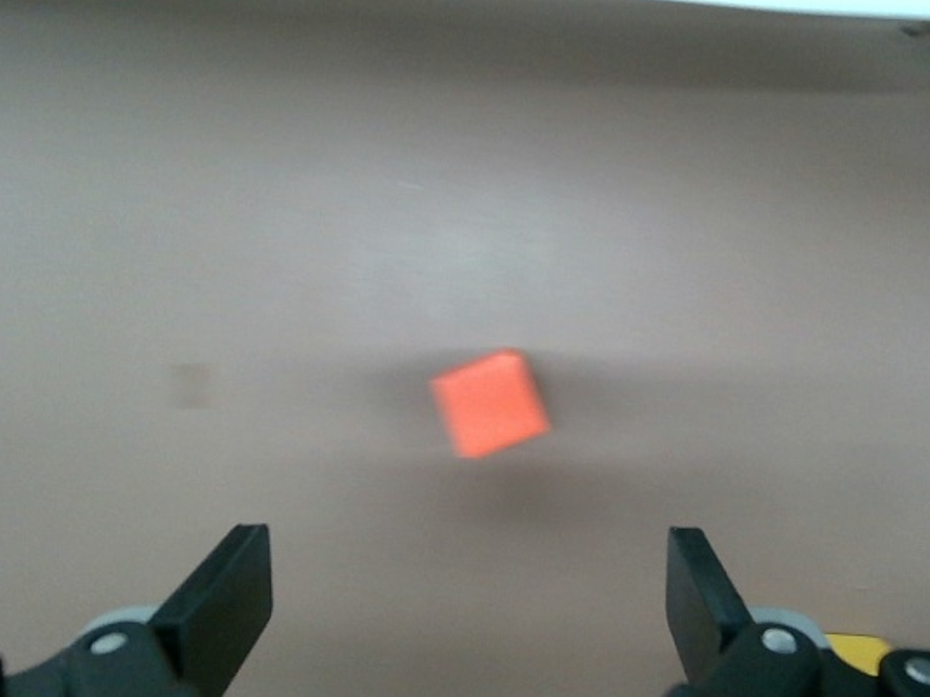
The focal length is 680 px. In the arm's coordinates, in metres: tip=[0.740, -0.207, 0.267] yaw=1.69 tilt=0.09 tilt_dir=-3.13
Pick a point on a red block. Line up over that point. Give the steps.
Red block: at (491, 405)
Spot straight below the gripper: (493, 391)
Error right in the picture ≈ -0.002 m
Error up in the picture ≈ -0.009 m
Picture right, in the arm's axes = (cos(yaw), sin(yaw)) = (cos(1.69), sin(1.69)) = (-0.119, 0.993)
Picture up, in the arm's axes = (-sin(yaw), cos(yaw)) = (-0.993, -0.119)
Move = error right · picture right + error up · picture up = -0.002 · (-0.119, 0.993) + (-0.009) · (-0.993, -0.119) = (0.009, -0.001) m
Target = tip + move = (0.740, -0.207) + (0.009, -0.001) = (0.749, -0.208) m
Length of the move = √(0.009² + (-0.001)²) = 0.009 m
Lined up before moving (within 0.02 m)? 0.009 < 0.02, so yes
